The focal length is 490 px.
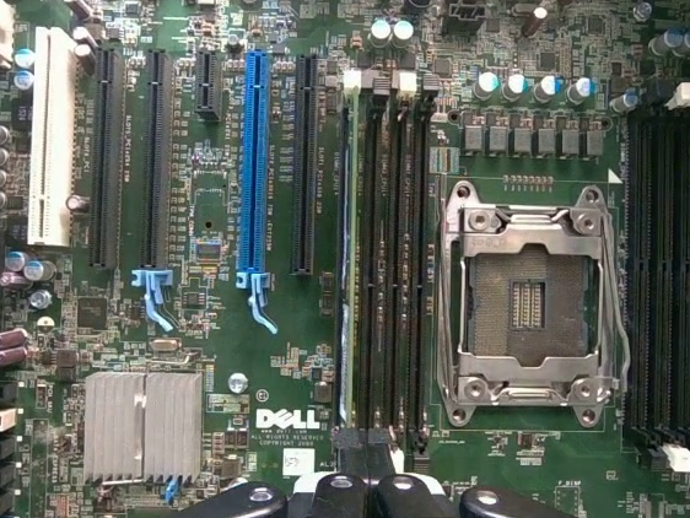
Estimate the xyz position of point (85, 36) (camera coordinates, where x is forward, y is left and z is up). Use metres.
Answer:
(0.193, 0.105, 0.090)

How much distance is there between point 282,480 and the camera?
8.00 inches

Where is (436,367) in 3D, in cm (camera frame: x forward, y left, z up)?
(20.5, -3.9, -4.6)

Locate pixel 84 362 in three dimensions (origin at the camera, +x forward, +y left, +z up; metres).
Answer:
(0.201, 0.110, -0.044)

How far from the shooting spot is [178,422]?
19.4 centimetres

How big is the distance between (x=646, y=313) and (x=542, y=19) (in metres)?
0.13

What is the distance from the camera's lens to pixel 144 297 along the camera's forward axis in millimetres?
203

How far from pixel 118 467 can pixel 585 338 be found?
7.95 inches

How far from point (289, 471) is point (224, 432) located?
0.03 meters

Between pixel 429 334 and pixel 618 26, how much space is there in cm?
16.1

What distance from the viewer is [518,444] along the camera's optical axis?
208mm

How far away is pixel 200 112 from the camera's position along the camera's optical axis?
0.653 feet

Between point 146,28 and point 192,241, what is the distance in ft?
0.31

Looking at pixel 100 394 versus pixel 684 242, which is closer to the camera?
pixel 100 394

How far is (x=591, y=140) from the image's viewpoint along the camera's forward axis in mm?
208

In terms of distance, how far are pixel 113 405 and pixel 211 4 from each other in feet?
0.57

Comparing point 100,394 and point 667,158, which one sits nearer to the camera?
point 100,394

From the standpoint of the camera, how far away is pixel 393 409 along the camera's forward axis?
20.3cm

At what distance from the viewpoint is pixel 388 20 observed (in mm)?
211

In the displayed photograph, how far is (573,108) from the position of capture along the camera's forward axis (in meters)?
0.21
